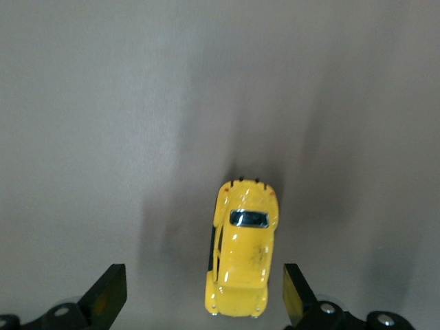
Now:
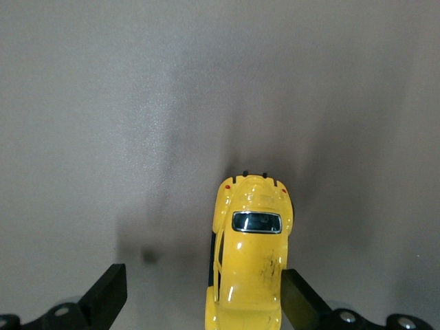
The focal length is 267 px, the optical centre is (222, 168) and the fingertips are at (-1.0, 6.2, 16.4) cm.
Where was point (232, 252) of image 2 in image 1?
[229, 242]
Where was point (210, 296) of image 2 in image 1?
[210, 278]
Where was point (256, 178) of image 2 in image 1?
[249, 183]
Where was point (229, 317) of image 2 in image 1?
[225, 295]
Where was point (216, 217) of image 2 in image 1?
[216, 214]
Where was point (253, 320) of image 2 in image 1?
[244, 297]
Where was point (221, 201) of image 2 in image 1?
[221, 201]
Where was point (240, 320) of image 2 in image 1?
[234, 297]
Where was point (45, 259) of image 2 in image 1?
[72, 245]
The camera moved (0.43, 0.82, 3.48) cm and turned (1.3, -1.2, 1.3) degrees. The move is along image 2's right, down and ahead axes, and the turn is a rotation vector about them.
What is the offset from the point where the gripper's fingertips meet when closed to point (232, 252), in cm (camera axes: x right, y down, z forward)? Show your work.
In image 1: (229, 242)
Lens distortion: small
With the camera's turn undone = (229, 242) rotated by (-1.3, 1.2, -1.3) degrees = (236, 248)
Shift in x = 236 - 232 = 4 px, too small to triangulate
Estimated depth ≈ 13.8 cm
Right of the camera = (x - centre x) × depth / focal length = (232 - 222) × 13.8 / 267 = 0.5 cm
Down from the camera = (y - centre y) × depth / focal length = (252 - 168) × 13.8 / 267 = 4.3 cm
Offset = (right, down, depth) - fingertips = (0.5, 4.3, 13.8) - (-1.0, 6.2, 16.4) = (1.5, -1.9, -2.6) cm
Would closing now pinch that exact spot? no
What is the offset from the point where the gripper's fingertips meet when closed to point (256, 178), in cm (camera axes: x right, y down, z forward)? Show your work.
In image 1: (249, 183)
Lens distortion: small
With the camera's turn undone = (249, 183) rotated by (-1.3, 1.2, -1.3) degrees = (255, 188)
Shift in y = 188 - 178 = 10 px
Pixels from centre = 188 - 168 = 20 px
Depth = (focal length × move down - pixels from centre × move ahead) / shift = (267 × 0.82 - 20 × 3.48) / 10 = (218.94 - 69.6) / 10 = 149.34 / 10 = 14.9 cm
Right of the camera = (x - centre x) × depth / focal length = (256 - 222) × 14.9 / 267 = 1.9 cm
Down from the camera = (y - centre y) × depth / focal length = (178 - 168) × 14.9 / 267 = 0.6 cm
Offset = (right, down, depth) - fingertips = (1.9, 0.6, 14.9) - (-1.0, 6.2, 16.4) = (2.9, -5.6, -1.5) cm
Would closing now pinch that exact spot? no
